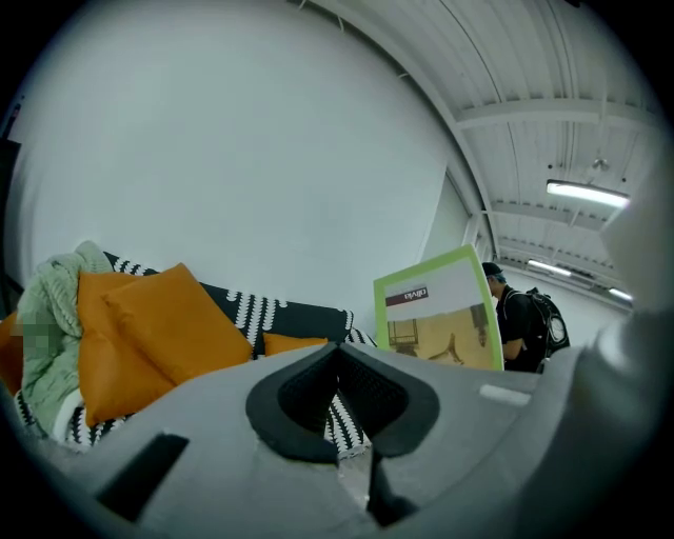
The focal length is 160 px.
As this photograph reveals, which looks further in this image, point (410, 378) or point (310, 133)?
point (310, 133)

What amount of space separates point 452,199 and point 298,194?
213.3 cm

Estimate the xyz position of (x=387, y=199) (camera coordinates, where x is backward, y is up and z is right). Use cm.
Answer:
(-106.3, 49.1, 37.0)

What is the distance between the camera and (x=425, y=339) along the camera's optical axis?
17.7cm

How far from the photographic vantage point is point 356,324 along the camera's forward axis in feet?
3.916

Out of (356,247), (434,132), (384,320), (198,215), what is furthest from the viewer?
(434,132)

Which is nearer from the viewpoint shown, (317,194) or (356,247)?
(317,194)

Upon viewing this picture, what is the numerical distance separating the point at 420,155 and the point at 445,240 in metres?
1.217

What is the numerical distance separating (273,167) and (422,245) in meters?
1.376

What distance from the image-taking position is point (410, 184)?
1.150 meters

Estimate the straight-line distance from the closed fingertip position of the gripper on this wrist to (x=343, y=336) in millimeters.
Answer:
988

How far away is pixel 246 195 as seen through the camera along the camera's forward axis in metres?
0.652

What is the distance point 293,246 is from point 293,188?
30.2 cm

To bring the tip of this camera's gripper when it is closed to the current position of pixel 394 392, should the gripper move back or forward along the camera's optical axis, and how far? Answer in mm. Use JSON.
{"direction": "back", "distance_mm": 52}

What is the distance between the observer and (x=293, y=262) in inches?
33.21

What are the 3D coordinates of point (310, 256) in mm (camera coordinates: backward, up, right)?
(-884, 64, -143)

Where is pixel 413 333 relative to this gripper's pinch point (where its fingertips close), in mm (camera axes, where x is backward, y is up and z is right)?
(-82, -35, 96)

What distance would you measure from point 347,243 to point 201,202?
0.806 m

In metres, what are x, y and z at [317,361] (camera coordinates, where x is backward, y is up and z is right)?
(-0.083, -0.054, -0.010)

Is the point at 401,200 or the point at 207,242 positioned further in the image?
the point at 401,200

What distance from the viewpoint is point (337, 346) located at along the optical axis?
99 millimetres

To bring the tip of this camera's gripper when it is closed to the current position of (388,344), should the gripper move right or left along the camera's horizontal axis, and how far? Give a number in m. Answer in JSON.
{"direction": "right", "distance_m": 0.068}

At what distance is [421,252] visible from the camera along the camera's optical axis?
141.3cm

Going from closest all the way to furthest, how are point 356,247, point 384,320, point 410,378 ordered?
point 410,378, point 384,320, point 356,247

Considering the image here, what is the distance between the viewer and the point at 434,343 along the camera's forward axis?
0.168 metres

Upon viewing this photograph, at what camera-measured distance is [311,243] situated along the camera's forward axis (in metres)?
0.870

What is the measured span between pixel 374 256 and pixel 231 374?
1.115m
